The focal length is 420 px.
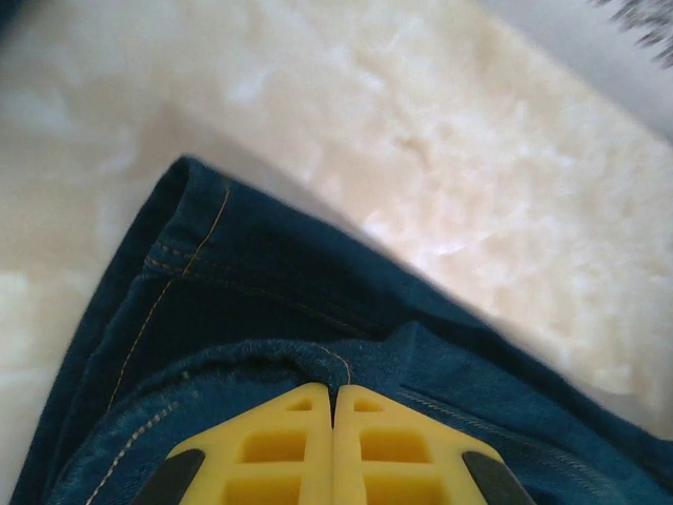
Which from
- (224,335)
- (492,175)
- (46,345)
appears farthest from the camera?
(492,175)

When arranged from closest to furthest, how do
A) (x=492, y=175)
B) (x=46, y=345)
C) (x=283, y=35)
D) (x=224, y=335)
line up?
1. (x=46, y=345)
2. (x=224, y=335)
3. (x=283, y=35)
4. (x=492, y=175)

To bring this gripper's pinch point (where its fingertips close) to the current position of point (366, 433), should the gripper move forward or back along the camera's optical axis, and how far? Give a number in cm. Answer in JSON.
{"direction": "back", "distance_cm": 2.3}

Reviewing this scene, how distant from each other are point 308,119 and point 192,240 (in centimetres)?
8.1

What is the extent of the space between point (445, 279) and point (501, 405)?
0.07m

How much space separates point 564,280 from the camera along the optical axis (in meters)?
0.29

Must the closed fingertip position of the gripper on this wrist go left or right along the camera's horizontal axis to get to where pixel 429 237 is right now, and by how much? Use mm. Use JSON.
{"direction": "right", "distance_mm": 55}

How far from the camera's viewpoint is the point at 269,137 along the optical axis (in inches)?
7.37

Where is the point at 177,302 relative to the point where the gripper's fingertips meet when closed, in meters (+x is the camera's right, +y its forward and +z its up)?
(-0.061, 0.068, 0.016)

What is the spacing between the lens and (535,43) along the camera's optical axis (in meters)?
0.29

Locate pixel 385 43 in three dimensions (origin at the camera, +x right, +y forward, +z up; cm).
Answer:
(3.0, 22.3, 11.5)

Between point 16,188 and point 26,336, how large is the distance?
1.99 inches

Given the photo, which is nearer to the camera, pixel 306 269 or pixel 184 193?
pixel 184 193

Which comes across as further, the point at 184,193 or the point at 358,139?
the point at 358,139

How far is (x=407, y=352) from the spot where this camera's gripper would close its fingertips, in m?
0.11

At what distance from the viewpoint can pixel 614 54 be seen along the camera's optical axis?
302mm

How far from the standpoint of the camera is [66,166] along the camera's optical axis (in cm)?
14.8

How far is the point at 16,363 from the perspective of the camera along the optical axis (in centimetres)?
13.8

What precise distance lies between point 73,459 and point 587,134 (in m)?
0.37

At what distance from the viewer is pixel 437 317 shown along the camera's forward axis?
0.732ft

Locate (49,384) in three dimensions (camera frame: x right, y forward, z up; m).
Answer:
(-0.097, 0.142, -0.045)

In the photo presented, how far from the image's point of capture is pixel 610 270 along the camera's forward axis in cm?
32.1

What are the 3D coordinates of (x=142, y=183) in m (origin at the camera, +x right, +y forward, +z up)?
(-0.073, 0.160, 0.028)

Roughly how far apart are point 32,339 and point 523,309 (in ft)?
0.85

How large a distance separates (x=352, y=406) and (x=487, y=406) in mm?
169

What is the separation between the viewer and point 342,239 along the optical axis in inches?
7.78
